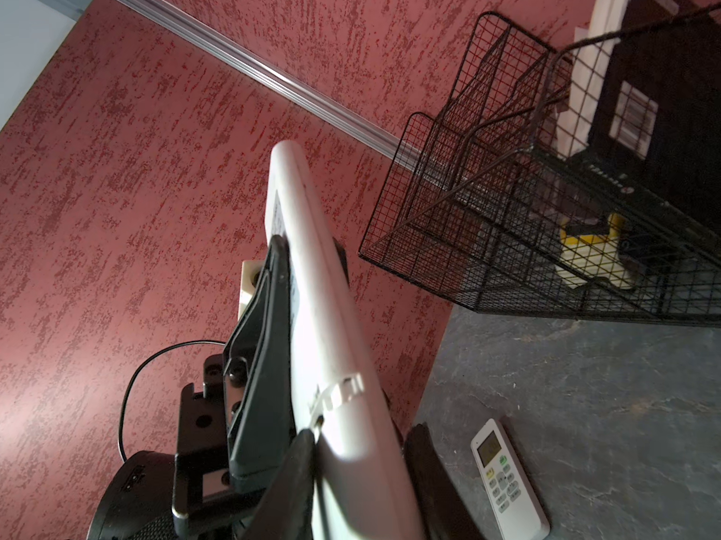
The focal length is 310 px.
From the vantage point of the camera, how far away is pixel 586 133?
0.595 ft

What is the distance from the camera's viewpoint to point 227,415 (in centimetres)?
13.3

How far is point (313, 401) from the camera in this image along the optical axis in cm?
8.7

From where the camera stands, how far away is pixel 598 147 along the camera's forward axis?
182 mm

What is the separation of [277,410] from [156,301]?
61.6cm

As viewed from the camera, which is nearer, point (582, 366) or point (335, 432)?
point (335, 432)

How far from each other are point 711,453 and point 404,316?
0.52m

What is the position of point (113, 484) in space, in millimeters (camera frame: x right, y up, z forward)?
(-141, -115, 179)

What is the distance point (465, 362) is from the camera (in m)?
0.57

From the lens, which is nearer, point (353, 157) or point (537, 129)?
point (537, 129)

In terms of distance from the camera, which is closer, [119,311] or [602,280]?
[602,280]

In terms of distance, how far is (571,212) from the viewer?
0.30 metres

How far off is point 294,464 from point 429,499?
32mm

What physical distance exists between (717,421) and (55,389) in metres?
0.89

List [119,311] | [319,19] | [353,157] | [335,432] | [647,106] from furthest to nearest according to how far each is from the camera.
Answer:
[353,157], [119,311], [319,19], [647,106], [335,432]

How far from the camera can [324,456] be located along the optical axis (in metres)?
0.08

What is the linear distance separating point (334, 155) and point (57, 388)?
67.9cm

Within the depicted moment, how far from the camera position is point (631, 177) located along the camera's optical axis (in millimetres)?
187

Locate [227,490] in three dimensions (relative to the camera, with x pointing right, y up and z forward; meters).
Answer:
(-0.054, -0.083, 0.127)

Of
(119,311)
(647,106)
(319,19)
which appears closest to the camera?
(647,106)

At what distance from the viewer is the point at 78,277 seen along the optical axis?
58.6 cm

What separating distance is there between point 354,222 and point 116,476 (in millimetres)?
594

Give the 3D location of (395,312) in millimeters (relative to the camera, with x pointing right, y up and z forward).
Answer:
(80, -91, 728)
